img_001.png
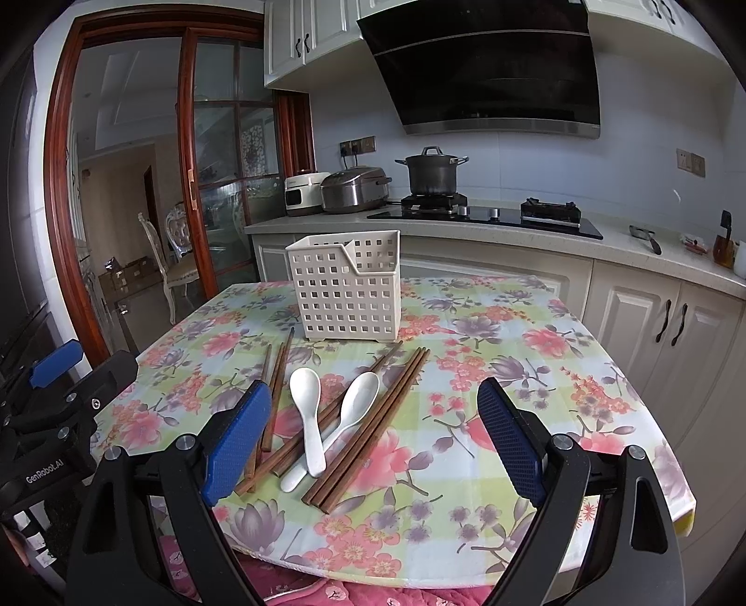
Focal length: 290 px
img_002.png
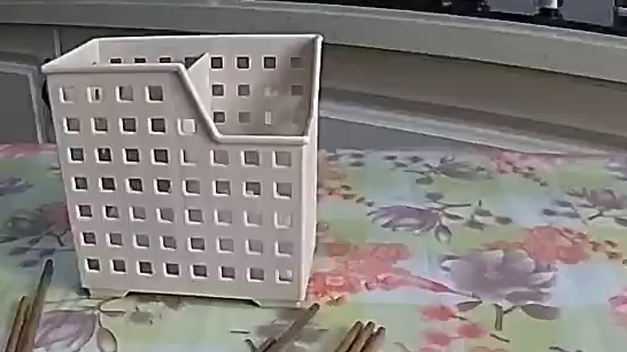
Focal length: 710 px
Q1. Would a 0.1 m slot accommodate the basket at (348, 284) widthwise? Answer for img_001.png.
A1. no

